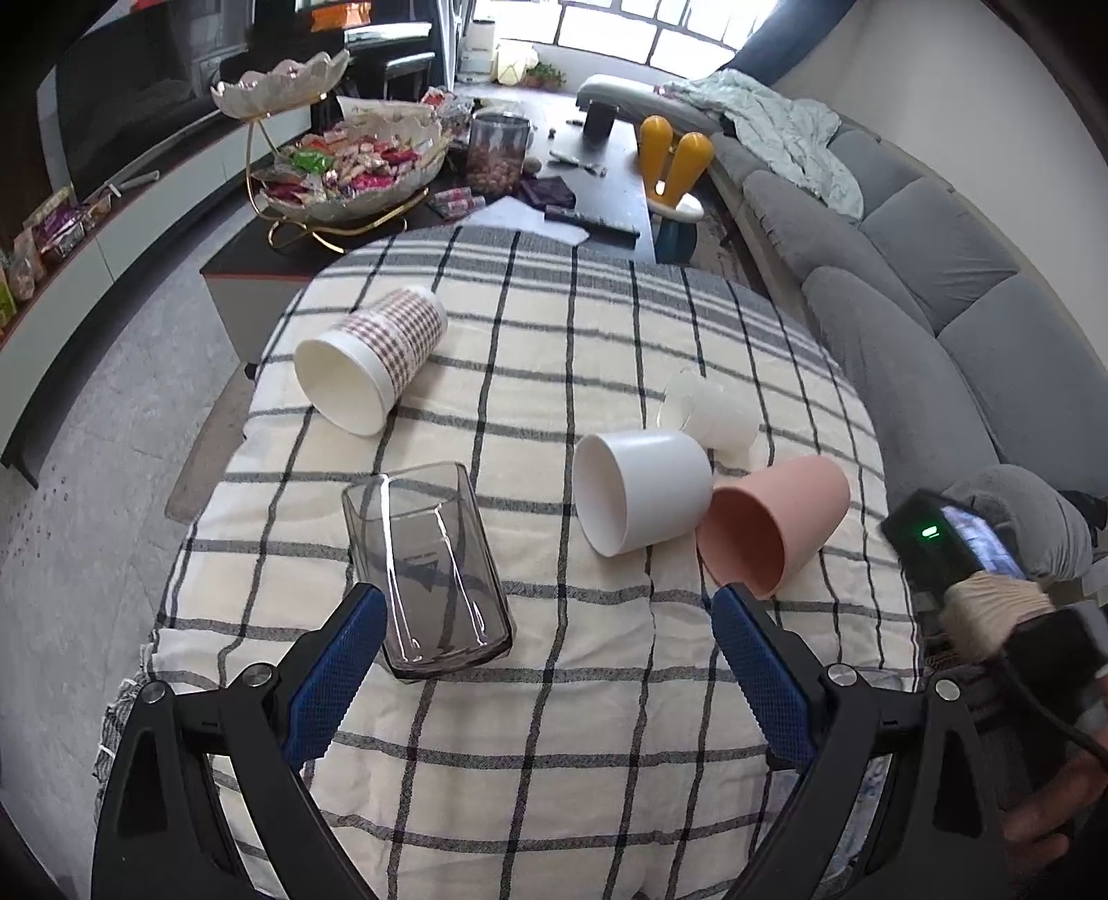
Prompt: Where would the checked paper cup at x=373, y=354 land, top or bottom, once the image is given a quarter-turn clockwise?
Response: top

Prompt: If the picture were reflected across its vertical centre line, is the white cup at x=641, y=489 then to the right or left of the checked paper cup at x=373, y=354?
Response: left

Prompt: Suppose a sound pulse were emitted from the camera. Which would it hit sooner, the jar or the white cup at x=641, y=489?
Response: the white cup

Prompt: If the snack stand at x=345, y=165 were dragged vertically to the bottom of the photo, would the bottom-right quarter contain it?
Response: no

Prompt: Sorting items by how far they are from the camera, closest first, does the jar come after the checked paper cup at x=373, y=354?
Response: yes

